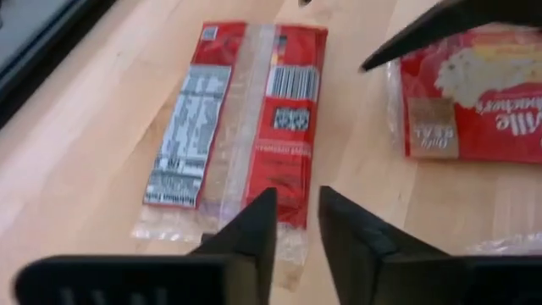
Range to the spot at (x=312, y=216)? 166 millimeters
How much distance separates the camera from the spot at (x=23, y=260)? 169 millimeters
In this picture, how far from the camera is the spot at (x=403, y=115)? 184 millimeters
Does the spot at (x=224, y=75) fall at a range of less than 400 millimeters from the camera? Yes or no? yes
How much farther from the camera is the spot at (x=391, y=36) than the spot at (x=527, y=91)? 47 millimeters
